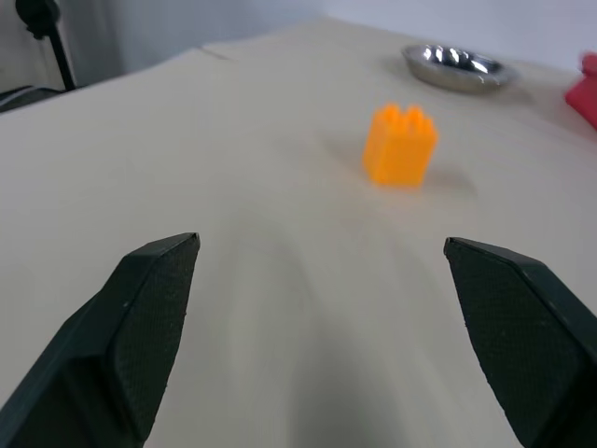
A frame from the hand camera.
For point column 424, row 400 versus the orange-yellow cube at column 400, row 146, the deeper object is the orange-yellow cube at column 400, row 146.
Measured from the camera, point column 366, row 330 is 14.4cm away.
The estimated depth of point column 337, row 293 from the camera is 15.7cm.
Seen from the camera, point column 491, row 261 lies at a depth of 8.3cm.
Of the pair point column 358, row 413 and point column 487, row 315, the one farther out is point column 358, row 413.
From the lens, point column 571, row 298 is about 6.7cm away.
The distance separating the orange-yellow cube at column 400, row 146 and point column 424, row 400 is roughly 15.1cm.
